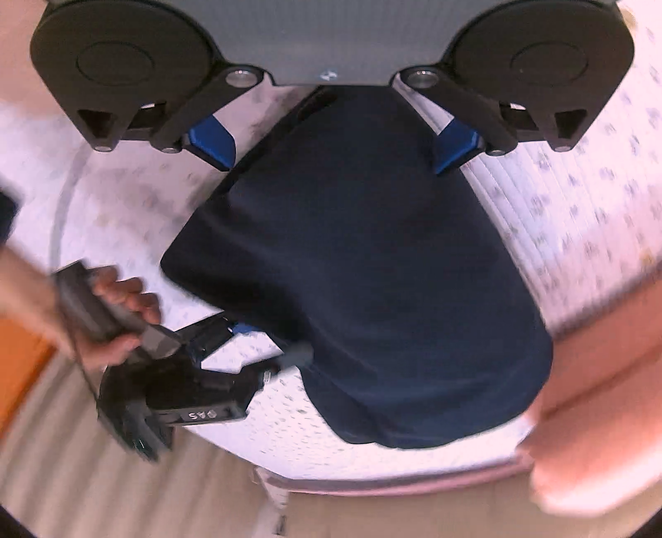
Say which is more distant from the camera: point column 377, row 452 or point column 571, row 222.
Point column 377, row 452.
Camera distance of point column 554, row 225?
About 20.8 centimetres.
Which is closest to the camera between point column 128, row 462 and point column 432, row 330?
Point column 432, row 330.
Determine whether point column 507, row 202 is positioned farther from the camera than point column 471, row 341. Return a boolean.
True
